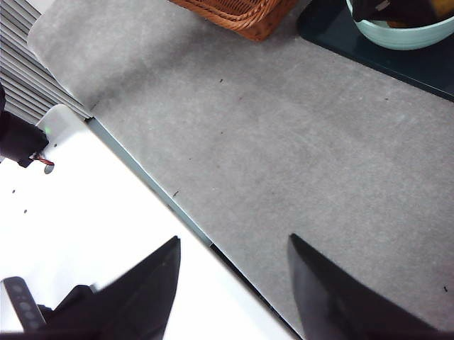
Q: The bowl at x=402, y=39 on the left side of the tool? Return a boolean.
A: false
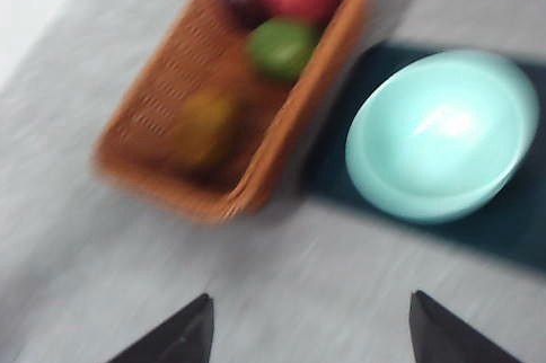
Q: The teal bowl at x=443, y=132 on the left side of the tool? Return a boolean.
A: false
